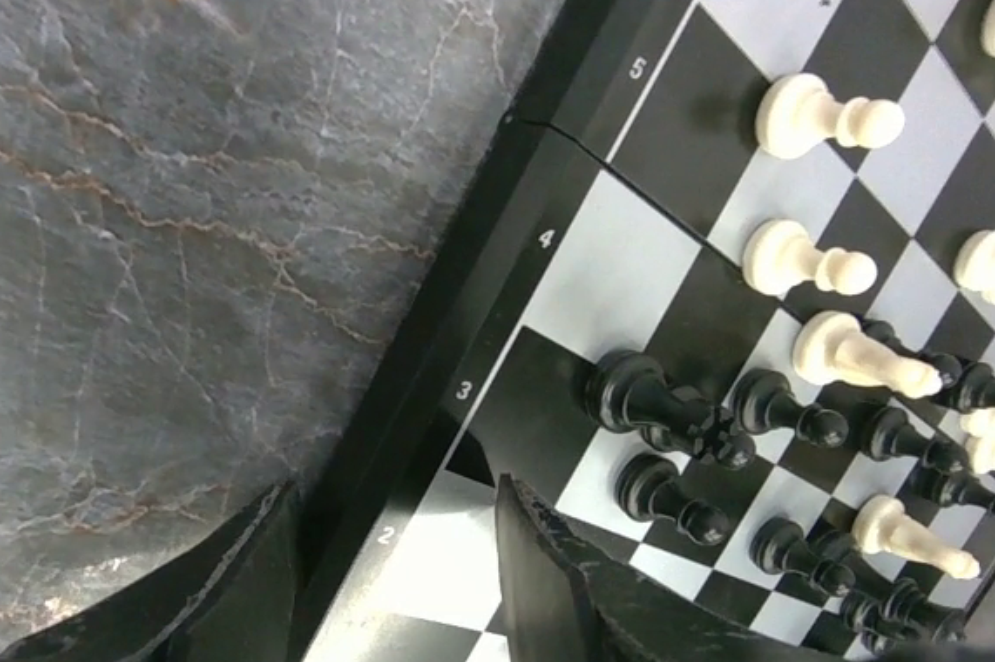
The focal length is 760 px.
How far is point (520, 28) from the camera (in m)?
0.137
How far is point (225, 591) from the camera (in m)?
0.089
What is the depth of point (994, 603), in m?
0.338
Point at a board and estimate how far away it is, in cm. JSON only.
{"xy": [595, 243], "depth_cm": 14.4}
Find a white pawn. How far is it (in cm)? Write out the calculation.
Pixel: (805, 119)
Endpoints: (757, 121), (895, 102)
Apparent span = √((895 - 757)² + (121 - 102)²) = 139 px
Physical span ≈ 2.5 cm
Distance from the camera = focal length × physical span / apparent span = 760 × 2.5 / 139 = 13.7 cm
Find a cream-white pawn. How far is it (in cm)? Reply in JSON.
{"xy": [835, 354], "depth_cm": 17.6}
